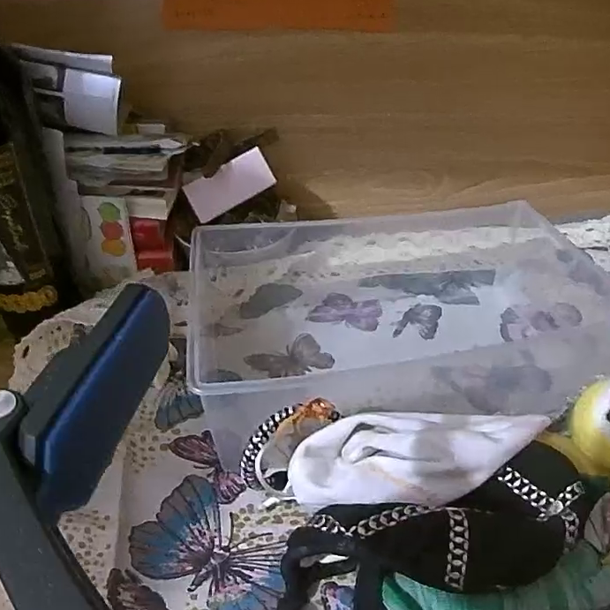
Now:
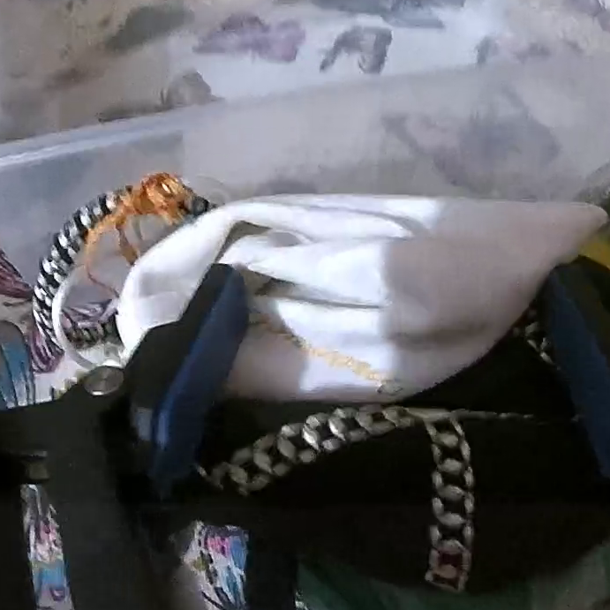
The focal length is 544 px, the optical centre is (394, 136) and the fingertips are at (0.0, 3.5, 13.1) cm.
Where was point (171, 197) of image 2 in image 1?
[325, 409]
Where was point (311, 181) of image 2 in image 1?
[388, 405]
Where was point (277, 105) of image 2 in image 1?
[373, 369]
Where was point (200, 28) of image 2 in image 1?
[309, 302]
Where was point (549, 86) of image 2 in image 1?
[549, 345]
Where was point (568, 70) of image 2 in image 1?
[563, 333]
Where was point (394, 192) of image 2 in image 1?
[443, 410]
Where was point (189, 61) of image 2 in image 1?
[303, 326]
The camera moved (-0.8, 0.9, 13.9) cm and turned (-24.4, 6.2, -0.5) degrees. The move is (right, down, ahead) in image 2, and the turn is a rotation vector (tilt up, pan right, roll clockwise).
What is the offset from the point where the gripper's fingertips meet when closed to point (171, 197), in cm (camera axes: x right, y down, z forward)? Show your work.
In image 1: (325, 409)
Lens distortion: large, but it has little effect on this depth
Without the rotation = (325, 409) rotated by (24.4, -6.2, 0.5) degrees = (273, 159)
Shift in x = 273 - 171 = 102 px
Pixels from centre = 273 - 394 = -121 px
Depth = (focal length * move right - pixels from centre * move ahead) / shift = (544 * (-0.8) - (-121) * 13.9) / 102 = (-435.2 - (-1681.9)) / 102 = 1246.7 / 102 = 12.2 cm
Right of the camera ≈ -5.3 cm
Down from the camera ≈ 1.5 cm
From the fingertips = (right, down, depth) - fingertips = (-5.3, 1.5, 12.2) - (0.0, 3.5, 13.1) = (-5.3, -2.0, -0.9) cm
Between the fingers? no
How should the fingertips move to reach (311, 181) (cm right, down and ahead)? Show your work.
In image 1: (388, 405)
Lens distortion: too large to triangulate
Depth ≈ 15.1 cm
Right of the camera = (x - centre x) * depth / focal length = (311 - 394) * 15.1 / 544 = -2.3 cm
Down from the camera = (y - centre y) * depth / focal length = (181 - 136) * 15.1 / 544 = 1.2 cm
From the fingertips = (right, down, depth) - fingertips = (-2.3, 1.2, 15.1) - (0.0, 3.5, 13.1) = (-2.3, -2.3, 2.0) cm
Between the fingers? no
